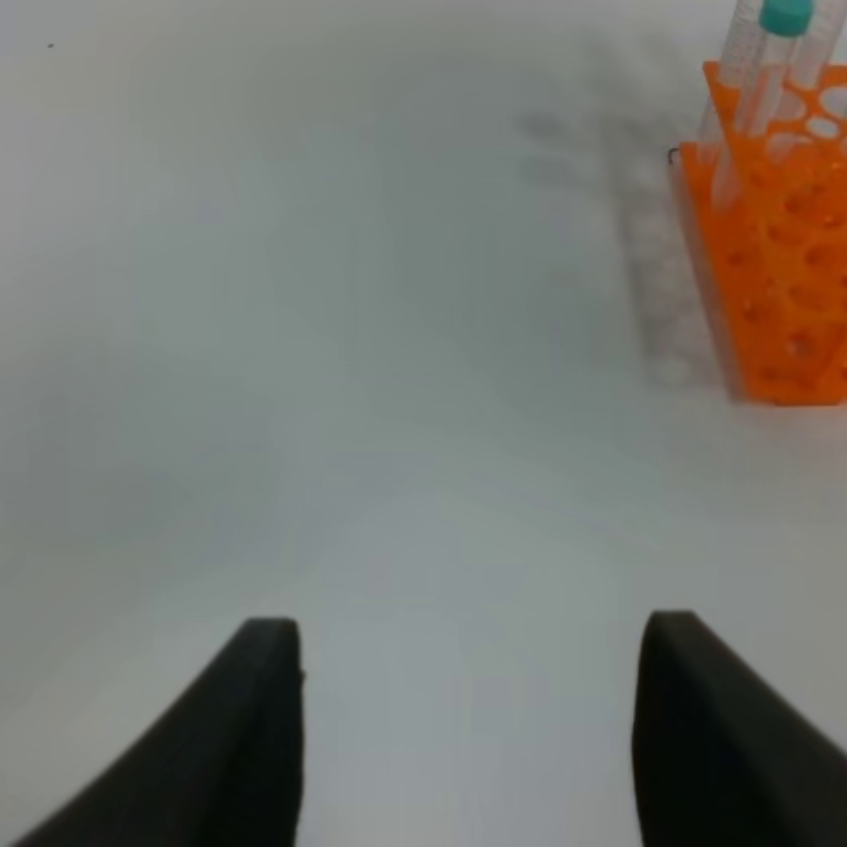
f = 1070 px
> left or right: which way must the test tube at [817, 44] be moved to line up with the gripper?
left
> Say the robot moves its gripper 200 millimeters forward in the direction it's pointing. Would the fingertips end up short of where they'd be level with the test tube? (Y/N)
Y
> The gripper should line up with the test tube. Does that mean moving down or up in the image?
up
